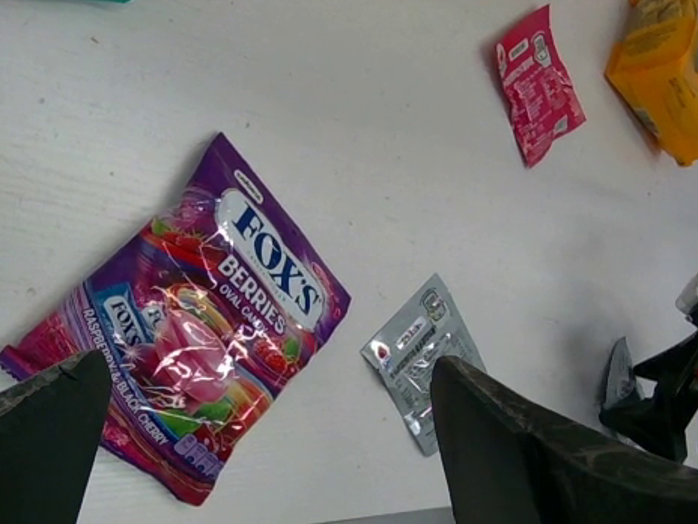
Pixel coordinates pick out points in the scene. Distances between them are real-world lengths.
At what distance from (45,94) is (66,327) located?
0.114 m

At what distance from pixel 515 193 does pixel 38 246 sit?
372 millimetres

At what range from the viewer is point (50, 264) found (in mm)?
277

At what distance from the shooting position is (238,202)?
1.034ft

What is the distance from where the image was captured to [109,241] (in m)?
0.296

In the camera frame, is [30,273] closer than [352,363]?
Yes

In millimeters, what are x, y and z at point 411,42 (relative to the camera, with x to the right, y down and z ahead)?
(43, -154, 433)

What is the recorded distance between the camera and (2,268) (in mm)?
264

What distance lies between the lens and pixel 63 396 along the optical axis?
0.378 feet

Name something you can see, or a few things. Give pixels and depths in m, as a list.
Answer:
- purple candy bag (187,325): 0.290 m

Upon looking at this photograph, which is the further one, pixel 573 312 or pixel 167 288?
pixel 573 312

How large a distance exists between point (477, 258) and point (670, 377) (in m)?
0.186

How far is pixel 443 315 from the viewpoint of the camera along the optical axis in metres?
0.451

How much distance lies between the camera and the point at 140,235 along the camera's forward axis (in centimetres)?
28.8

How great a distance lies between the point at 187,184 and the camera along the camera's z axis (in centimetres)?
30.7

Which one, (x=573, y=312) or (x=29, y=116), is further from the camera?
(x=573, y=312)

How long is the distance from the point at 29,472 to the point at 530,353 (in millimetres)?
472

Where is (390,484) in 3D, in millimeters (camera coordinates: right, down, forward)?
(29, 159, 417)
